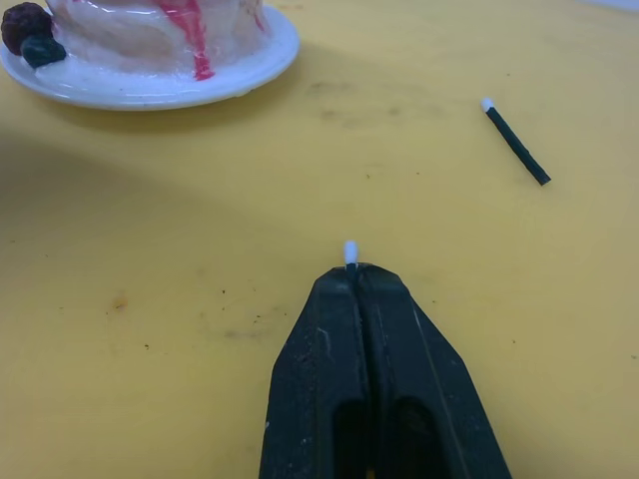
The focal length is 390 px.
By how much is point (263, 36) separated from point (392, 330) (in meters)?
0.137

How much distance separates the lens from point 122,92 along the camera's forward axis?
0.136m

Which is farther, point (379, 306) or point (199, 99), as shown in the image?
point (199, 99)

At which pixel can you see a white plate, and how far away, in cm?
(200, 85), 14.2 cm

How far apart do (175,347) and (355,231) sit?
0.060 m

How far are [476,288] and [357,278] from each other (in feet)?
0.134

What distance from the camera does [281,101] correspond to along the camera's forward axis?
6.59 inches

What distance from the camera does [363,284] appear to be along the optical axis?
8.5 centimetres

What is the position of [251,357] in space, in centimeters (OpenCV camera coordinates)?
(-1.6, 2.8, 9.2)

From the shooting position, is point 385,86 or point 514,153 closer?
point 514,153

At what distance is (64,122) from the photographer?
14.8cm

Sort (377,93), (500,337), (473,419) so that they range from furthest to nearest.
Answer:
(377,93) > (500,337) > (473,419)

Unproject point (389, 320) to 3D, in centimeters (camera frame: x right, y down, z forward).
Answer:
(1.3, 1.5, 7.2)

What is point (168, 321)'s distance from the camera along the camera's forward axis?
0.096 m

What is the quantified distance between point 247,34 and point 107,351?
0.406 feet

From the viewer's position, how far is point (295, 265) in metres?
0.110

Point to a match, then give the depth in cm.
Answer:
(349, 251), 11.3 cm

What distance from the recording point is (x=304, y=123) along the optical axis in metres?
0.158

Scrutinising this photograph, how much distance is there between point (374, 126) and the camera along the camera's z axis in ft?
0.529
